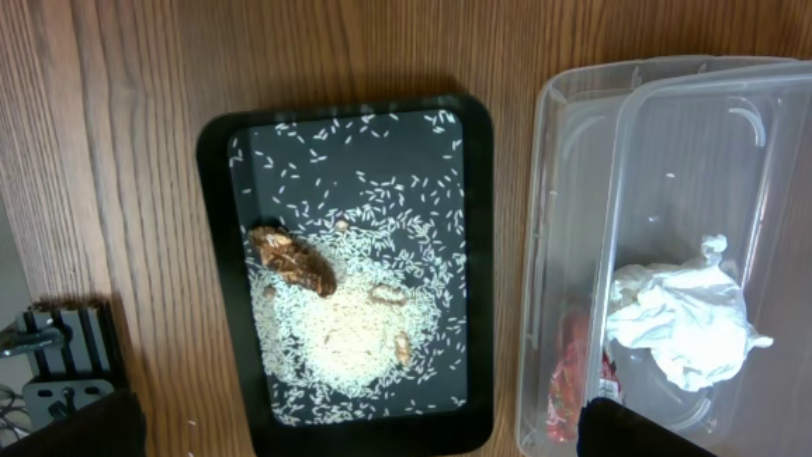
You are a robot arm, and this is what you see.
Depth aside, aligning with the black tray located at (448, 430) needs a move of 7.3 centimeters to the right and 23.9 centimeters down.
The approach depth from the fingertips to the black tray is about 21.6 centimeters.
